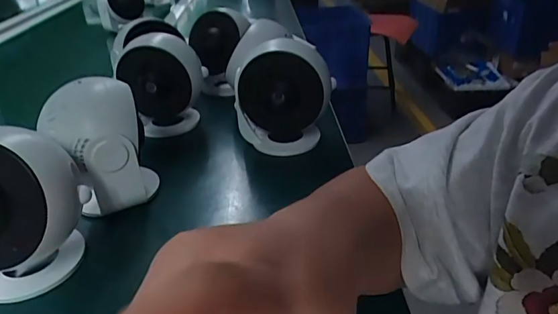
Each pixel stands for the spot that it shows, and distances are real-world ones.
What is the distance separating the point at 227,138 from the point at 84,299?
271 mm

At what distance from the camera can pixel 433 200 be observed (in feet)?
0.868

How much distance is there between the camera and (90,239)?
0.430 metres

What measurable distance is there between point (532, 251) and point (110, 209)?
14.83 inches

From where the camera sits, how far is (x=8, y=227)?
1.098ft

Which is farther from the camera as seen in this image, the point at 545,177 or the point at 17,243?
the point at 17,243

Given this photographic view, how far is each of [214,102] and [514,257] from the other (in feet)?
1.811

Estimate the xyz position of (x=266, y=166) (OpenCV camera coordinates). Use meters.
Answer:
(-0.016, 0.012, 0.553)

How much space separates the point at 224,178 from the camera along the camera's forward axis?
51.3cm

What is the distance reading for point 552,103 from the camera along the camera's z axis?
0.222 m

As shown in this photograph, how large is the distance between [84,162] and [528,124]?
366 mm

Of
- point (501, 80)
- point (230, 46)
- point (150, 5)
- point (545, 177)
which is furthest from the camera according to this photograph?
point (501, 80)

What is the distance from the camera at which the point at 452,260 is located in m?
0.263

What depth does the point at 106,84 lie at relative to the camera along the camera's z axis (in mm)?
434

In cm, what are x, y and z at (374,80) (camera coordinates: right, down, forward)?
(47.3, -37.7, 213.1)

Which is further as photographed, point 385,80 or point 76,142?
point 385,80

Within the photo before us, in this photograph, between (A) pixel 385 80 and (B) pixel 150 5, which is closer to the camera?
(B) pixel 150 5

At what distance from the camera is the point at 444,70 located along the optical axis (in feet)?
7.423

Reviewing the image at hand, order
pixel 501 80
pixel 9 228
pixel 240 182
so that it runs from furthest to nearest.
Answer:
pixel 501 80 > pixel 240 182 > pixel 9 228

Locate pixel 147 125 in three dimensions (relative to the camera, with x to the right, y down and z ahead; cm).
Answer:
(-19.6, -4.6, 64.1)

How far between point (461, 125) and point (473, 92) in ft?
6.443

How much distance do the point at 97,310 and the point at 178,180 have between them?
0.547ft

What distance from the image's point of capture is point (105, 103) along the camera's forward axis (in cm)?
42.0
